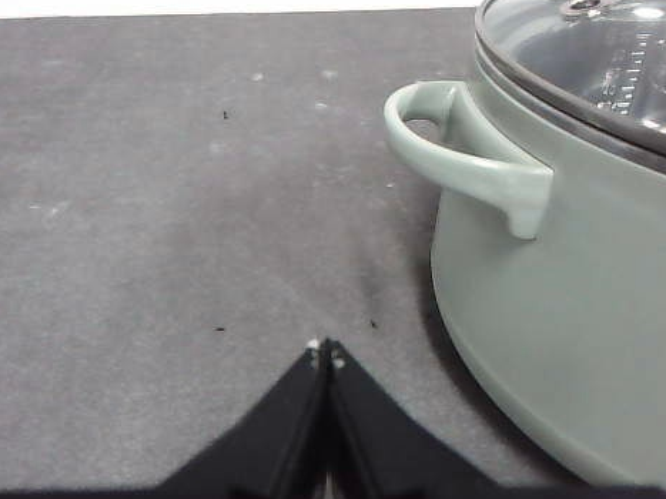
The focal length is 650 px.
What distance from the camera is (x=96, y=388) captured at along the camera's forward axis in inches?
11.05

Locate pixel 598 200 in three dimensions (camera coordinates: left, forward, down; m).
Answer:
(-0.074, 0.182, -0.014)

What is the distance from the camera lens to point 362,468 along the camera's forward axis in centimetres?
8.4

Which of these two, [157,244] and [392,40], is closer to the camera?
[157,244]

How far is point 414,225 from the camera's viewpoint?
1.260 ft

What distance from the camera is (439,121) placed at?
25.0 centimetres

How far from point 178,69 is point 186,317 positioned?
13.15 inches

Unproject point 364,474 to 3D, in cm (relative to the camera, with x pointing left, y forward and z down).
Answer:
(-0.4, 8.3, 2.9)

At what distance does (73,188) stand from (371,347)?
0.751 feet

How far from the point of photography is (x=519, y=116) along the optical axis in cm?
20.0

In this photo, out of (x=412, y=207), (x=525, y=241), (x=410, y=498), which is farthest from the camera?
(x=412, y=207)

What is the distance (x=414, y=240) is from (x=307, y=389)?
0.892 feet

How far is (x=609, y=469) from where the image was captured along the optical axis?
0.694 feet

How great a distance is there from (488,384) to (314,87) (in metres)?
0.36

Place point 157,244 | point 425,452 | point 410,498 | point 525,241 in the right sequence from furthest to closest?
point 157,244, point 525,241, point 425,452, point 410,498

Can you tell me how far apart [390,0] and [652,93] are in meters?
0.48

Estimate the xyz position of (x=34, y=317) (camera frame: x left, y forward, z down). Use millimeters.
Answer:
(145, 315, 33)

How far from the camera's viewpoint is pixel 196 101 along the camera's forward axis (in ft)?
1.72

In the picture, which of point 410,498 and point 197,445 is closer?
point 410,498

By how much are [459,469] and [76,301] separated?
0.928ft

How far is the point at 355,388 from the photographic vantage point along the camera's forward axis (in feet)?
0.35

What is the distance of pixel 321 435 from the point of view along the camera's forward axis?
11.3 centimetres
